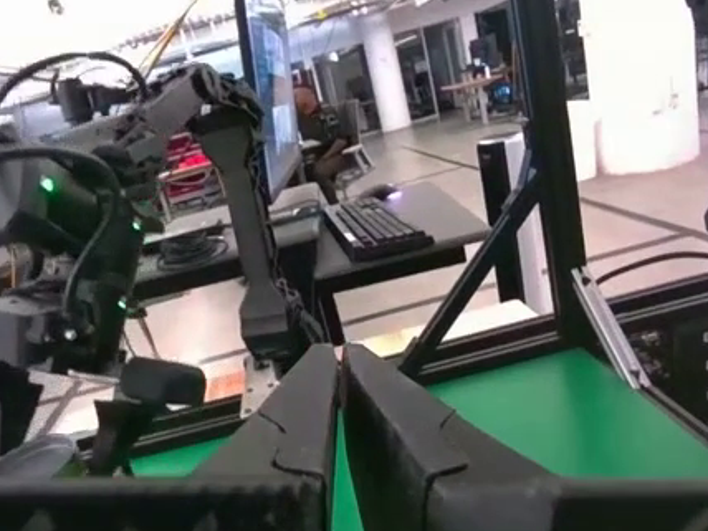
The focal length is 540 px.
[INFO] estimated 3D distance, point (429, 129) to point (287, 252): 4.344 m
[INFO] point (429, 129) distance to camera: 5.140 m
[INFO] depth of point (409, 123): 5.195 m
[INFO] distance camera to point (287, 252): 1.057 m
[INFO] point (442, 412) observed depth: 0.076 m
